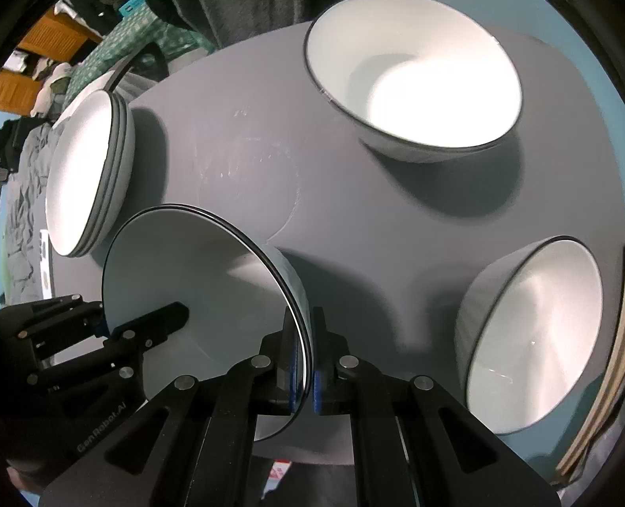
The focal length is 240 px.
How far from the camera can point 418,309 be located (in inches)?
5.79

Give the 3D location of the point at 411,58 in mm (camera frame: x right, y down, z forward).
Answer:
(78, -150, 131)

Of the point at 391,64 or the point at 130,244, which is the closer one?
the point at 130,244

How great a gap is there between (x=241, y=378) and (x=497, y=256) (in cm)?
17.0

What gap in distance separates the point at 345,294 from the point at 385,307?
28 mm

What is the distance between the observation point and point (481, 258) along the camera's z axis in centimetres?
13.7

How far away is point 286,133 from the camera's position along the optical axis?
15.6 cm

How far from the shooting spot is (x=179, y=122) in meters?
0.171

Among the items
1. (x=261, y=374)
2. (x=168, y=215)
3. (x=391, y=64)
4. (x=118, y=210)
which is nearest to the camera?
(x=261, y=374)

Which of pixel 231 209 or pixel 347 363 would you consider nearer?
pixel 347 363

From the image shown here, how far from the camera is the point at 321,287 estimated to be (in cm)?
15.8

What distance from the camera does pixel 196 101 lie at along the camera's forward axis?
0.166m

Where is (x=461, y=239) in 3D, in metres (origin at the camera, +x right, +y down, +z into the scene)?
(0.098, -0.009, 0.139)

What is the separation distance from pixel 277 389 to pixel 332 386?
17 mm

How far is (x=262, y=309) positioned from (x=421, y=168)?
13.5cm

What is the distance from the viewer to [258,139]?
15.9 centimetres

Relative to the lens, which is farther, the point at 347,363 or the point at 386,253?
the point at 386,253

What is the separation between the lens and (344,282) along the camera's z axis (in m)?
0.155

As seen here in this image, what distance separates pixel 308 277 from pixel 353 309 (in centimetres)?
3.6

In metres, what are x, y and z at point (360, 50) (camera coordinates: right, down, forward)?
(0.035, -0.144, 0.126)

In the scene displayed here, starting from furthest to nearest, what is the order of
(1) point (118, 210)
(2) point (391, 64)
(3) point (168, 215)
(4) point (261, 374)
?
(1) point (118, 210) → (2) point (391, 64) → (3) point (168, 215) → (4) point (261, 374)

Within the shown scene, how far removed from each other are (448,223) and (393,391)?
11.7 cm

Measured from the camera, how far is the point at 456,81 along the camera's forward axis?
12.5cm
